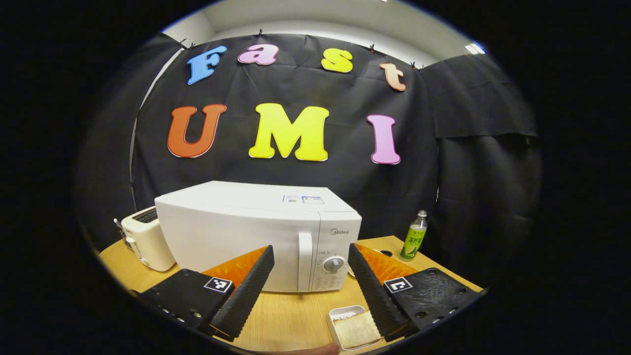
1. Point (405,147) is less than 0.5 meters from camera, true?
No.
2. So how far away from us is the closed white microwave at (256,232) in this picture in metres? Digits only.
0.238
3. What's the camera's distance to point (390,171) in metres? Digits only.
0.761
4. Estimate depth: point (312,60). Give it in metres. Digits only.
0.650
